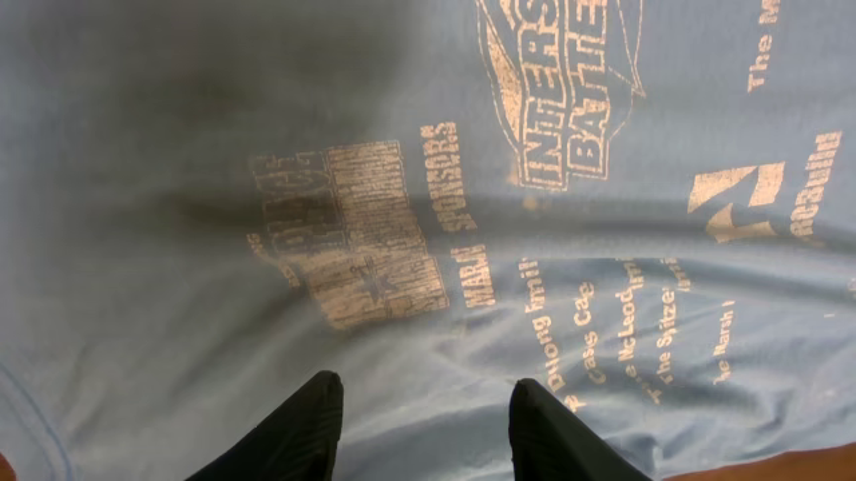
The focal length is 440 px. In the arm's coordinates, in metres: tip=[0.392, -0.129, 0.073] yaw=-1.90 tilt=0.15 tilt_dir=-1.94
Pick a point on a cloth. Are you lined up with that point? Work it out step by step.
Cloth: pixel (400, 201)
Where the gripper would land: (397, 235)
Offset right in the picture: about 0.001 m
Offset up in the picture: about 0.014 m
Picture right, in the arm's axes = (cos(yaw), sin(yaw)) = (cos(-1.90), sin(-1.90)) = (-0.323, -0.946)
Picture up, in the arm's axes = (-sin(yaw), cos(yaw)) = (0.946, -0.323)
Move = offset right * picture right + offset up * picture up = 0.001 * (-0.323, -0.946) + 0.014 * (0.946, -0.323) = (0.013, -0.005) m
Target = tip + move = (0.392, -0.129) + (0.013, -0.005) = (0.405, -0.134) m
Length of the move = sqrt(0.013^2 + (-0.005)^2) = 0.014 m
Lined up (within 0.02 m)? 0.014 < 0.02, so yes
